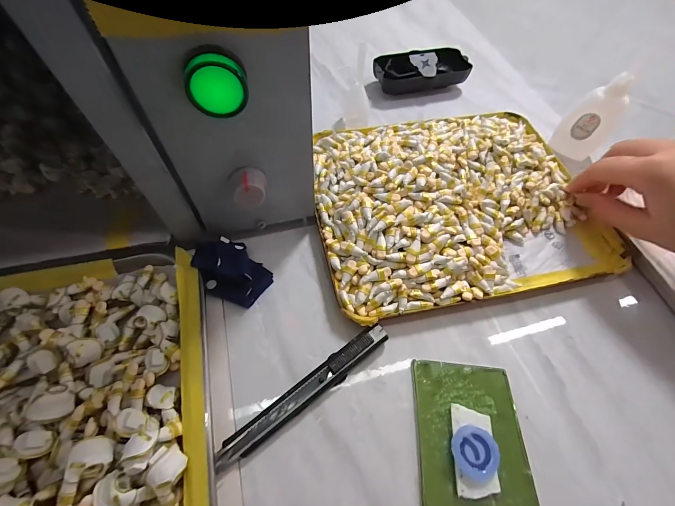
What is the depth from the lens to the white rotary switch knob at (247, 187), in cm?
20.7
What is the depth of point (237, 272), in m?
0.23
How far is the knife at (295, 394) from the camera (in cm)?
20.7
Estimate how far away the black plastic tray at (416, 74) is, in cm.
37.7
